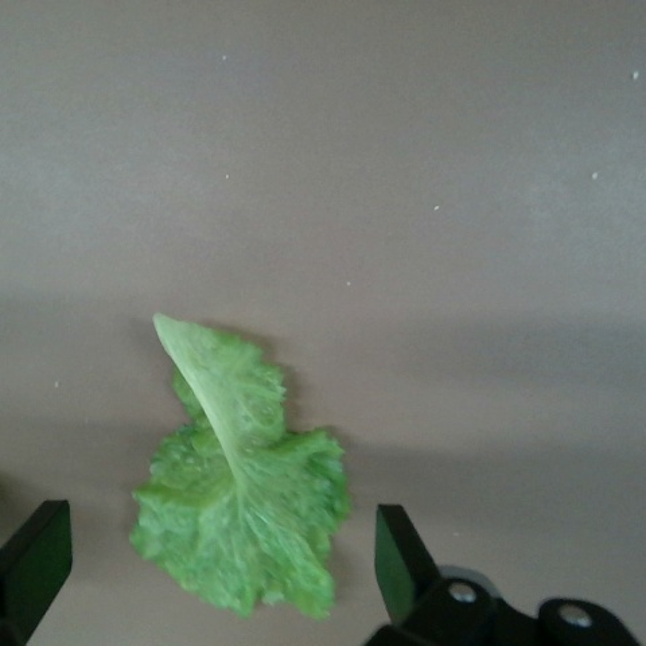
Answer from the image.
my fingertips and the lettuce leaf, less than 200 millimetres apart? yes
